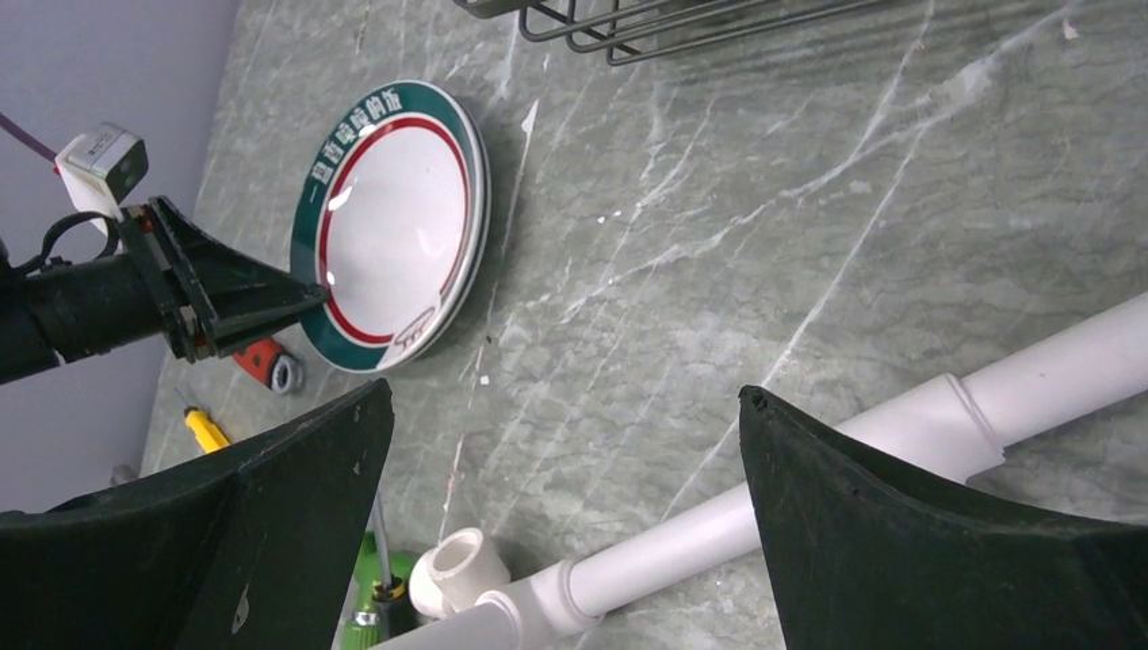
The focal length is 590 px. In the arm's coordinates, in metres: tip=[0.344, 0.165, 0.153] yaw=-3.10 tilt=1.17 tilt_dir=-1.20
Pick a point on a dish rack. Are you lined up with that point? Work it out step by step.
Dish rack: pixel (643, 30)
Spot straight below the gripper: (764, 411)
Offset right in the image ≈ -0.050 m
Offset up in the image ≈ 0.204 m
Image right, in the arm's axes = (cos(yaw), sin(yaw)) = (cos(-3.10), sin(-3.10)) = (-0.999, -0.042)
Image up, in the arm's axes = (-sin(yaw), cos(yaw)) = (0.042, -0.999)
Move = offset right × image right + offset up × image up = -0.050 × (-0.999, -0.042) + 0.204 × (0.042, -0.999) = (0.059, -0.202) m
New position = tip + move = (0.344, 0.165) + (0.059, -0.202) = (0.403, -0.037) m
Distance to move = √(0.059² + (-0.202)²) = 0.210 m
Lined up (within 0.02 m)? 0.210 ≥ 0.02, so no
